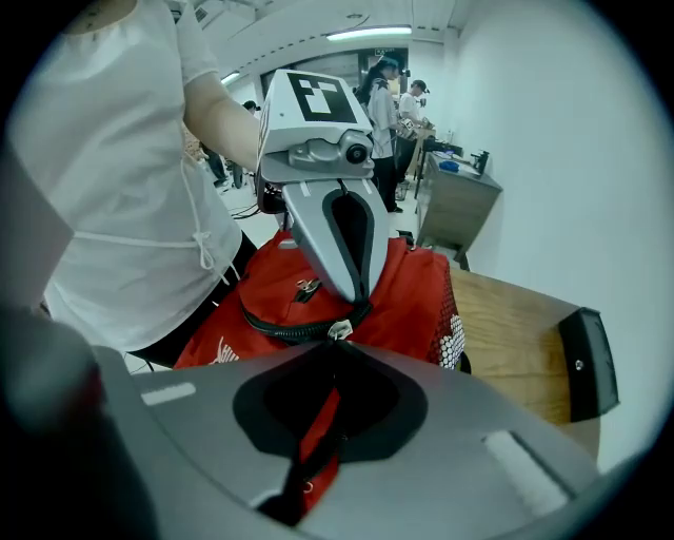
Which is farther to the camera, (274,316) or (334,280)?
(274,316)

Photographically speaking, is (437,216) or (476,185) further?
(437,216)

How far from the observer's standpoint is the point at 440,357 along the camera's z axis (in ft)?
0.404

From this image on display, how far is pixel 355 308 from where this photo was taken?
119mm

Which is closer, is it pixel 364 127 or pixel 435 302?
pixel 364 127

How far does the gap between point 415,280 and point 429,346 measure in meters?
0.068

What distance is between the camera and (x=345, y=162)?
0.118m

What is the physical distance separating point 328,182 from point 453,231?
1382mm

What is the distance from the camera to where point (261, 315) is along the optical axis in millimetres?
164

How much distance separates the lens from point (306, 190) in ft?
0.372

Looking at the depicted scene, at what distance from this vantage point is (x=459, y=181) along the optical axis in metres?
0.848

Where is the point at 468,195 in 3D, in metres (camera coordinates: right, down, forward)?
(0.923, -0.494, 0.882)

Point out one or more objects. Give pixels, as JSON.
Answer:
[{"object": "black zipper", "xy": [281, 333]}]

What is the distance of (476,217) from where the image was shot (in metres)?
0.952

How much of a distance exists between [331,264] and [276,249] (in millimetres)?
166

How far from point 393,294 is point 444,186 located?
3.887 feet

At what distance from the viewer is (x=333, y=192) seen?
0.123 metres

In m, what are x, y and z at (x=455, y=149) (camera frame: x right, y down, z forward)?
(1.436, -1.415, 1.406)
